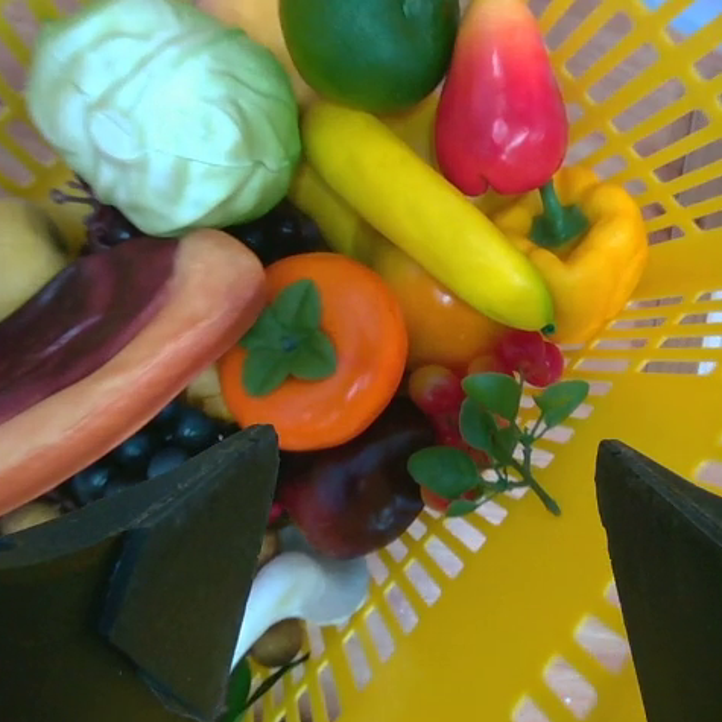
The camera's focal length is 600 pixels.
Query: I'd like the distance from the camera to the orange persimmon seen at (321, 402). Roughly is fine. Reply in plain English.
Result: From the lens, the orange persimmon seen at (321, 402) is about 9 inches away.
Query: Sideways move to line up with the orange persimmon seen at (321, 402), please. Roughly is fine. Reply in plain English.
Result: The left-right offset of the orange persimmon seen at (321, 402) with respect to the end effector is 2 inches left.
